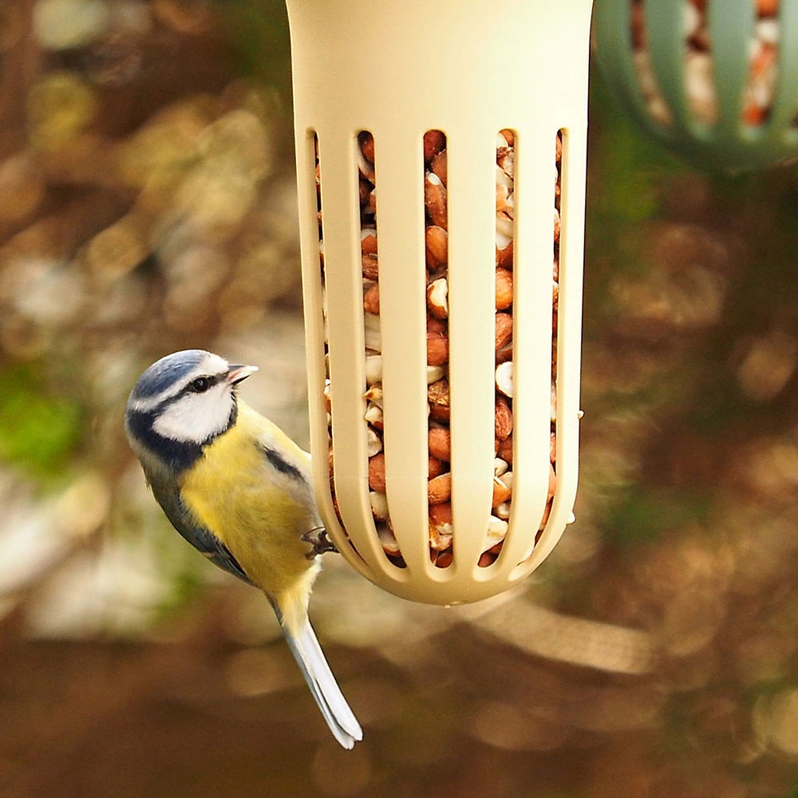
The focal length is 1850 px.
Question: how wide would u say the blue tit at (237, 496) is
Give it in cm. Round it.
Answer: 4

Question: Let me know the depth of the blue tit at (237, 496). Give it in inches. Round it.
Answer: 19

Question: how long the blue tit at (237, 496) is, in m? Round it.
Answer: 0.11

